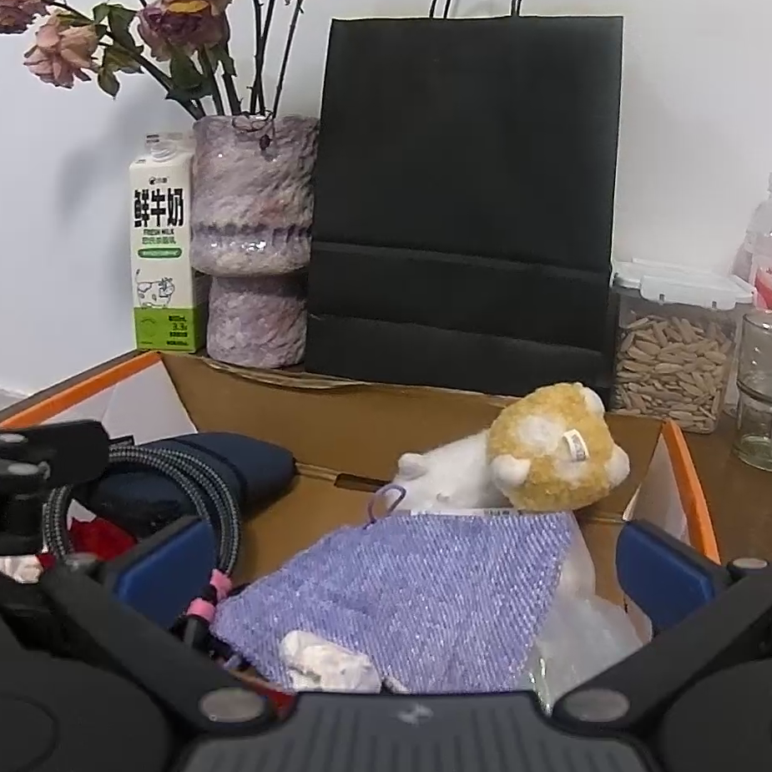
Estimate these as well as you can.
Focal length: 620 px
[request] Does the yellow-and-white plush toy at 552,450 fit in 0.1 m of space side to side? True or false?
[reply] true
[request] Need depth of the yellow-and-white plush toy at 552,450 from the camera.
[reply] about 24.5 cm
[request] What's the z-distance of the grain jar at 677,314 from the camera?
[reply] about 45.8 cm
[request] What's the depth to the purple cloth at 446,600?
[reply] about 19.9 cm
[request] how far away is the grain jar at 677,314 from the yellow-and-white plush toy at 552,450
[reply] about 27.2 cm
